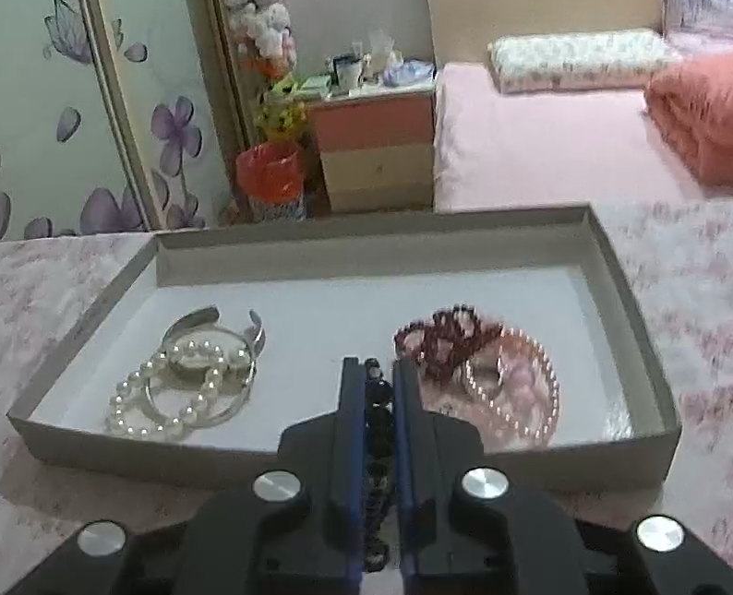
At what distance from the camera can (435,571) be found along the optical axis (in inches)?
2.65

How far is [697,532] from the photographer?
0.619 ft

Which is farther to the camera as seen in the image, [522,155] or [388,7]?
[388,7]

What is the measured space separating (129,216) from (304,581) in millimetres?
1738

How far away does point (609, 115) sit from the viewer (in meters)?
1.451

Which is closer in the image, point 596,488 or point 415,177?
point 596,488

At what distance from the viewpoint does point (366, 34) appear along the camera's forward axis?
83.31 inches

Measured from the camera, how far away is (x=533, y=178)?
46.96 inches

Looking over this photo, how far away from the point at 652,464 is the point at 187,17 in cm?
219.4

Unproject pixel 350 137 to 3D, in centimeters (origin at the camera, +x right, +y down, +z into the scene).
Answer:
(-6.1, -58.5, 202.9)

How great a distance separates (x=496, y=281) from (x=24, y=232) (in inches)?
48.27

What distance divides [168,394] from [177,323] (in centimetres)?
6.0

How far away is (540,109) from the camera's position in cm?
155.5

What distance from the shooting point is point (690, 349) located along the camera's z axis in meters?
0.276

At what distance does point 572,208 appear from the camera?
1.194 ft

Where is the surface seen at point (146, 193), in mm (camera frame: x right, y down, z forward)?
(-698, -317, 1677)

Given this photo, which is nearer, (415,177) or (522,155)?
(522,155)
